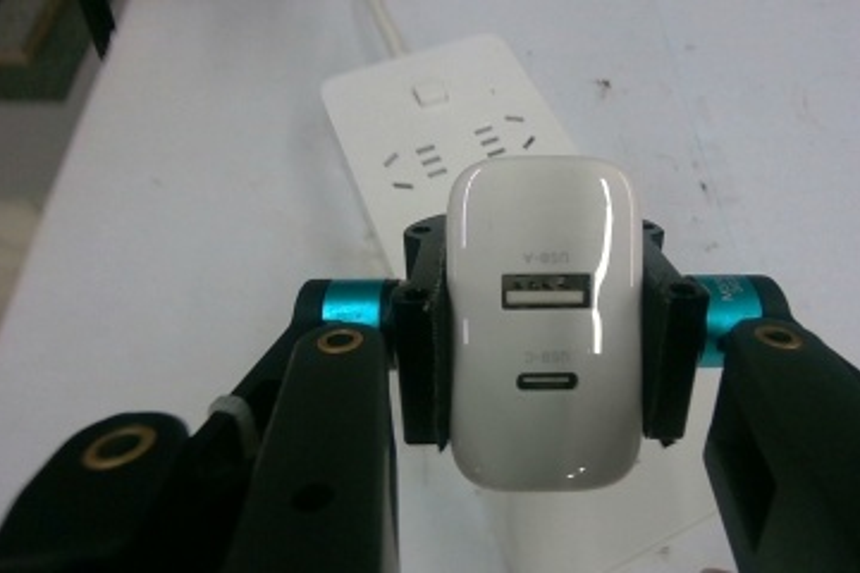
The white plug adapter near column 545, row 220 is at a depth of 9 centimeters.
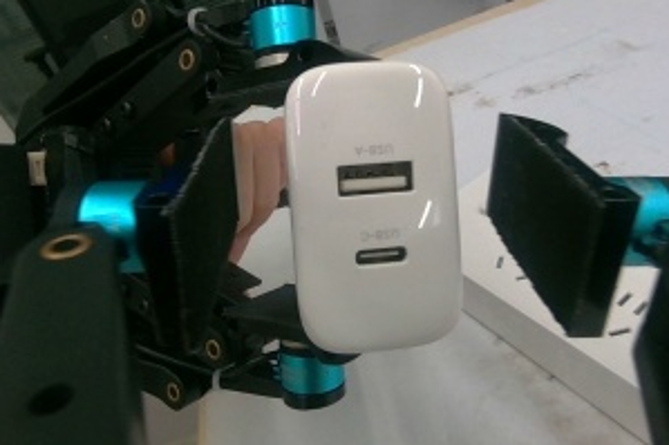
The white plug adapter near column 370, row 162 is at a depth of 9 centimeters.
